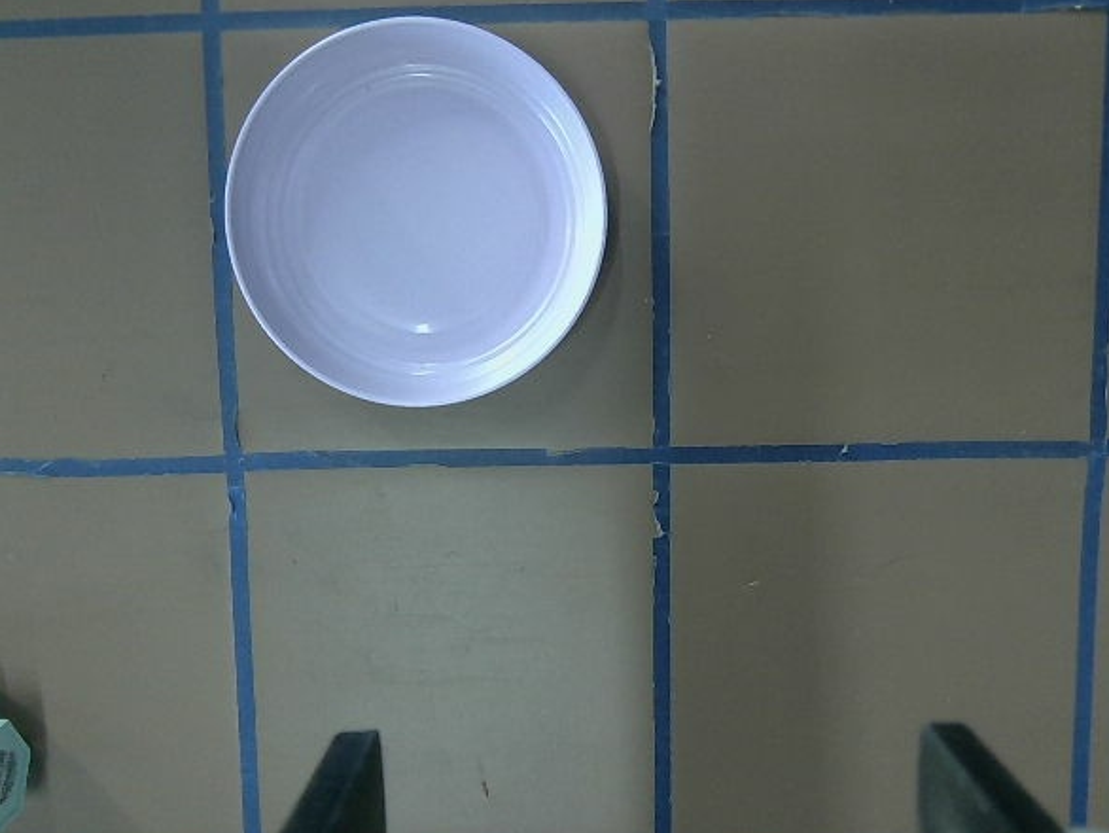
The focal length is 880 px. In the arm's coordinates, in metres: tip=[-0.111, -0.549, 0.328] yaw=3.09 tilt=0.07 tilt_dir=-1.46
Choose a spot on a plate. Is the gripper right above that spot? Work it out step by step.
Plate: at (417, 184)
Where the gripper would land: (610, 505)
Offset right in the picture ≈ -0.101 m
Offset up in the picture ≈ 0.181 m
Picture right, in the arm's axes = (cos(yaw), sin(yaw)) = (cos(3.09), sin(3.09)) = (-0.999, 0.052)
Picture up, in the arm's axes = (-sin(yaw), cos(yaw)) = (-0.052, -0.999)
Move = offset right · picture right + offset up · picture up = -0.101 · (-0.999, 0.052) + 0.181 · (-0.052, -0.999) = (0.091, -0.186) m
New position = tip + move = (-0.111, -0.549) + (0.091, -0.186) = (-0.020, -0.735) m
Distance to move = √(0.091² + (-0.186)²) = 0.207 m
Lined up (within 0.02 m)? 0.207 ≥ 0.02, so no
